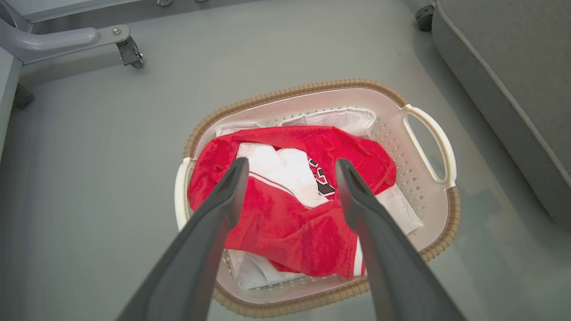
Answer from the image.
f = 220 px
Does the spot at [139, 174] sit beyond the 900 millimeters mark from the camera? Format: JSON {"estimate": false}
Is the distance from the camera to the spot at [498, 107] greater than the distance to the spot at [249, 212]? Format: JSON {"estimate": true}
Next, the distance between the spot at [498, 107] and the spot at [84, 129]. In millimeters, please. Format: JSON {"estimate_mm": 787}
